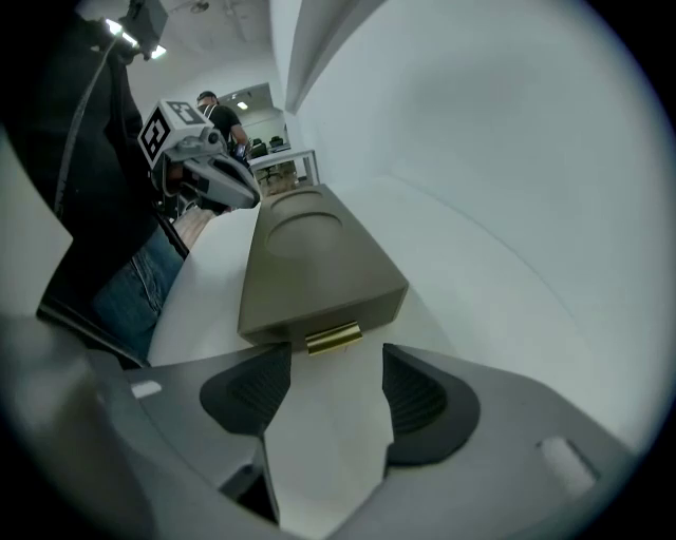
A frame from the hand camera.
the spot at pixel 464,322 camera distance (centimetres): 13.8
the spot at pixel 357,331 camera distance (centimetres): 11.1
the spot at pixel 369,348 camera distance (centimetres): 14.0
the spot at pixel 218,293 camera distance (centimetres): 21.4
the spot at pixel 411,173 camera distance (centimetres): 39.4
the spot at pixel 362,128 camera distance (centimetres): 53.6
